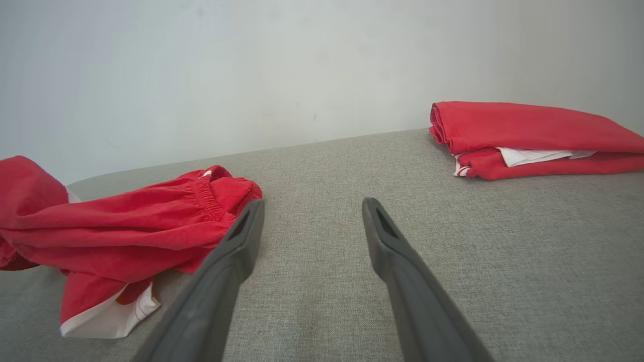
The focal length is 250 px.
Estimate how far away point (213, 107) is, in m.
0.558
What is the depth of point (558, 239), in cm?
17.7
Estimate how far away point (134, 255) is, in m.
0.185
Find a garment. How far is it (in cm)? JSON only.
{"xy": [112, 239], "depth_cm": 17.6}
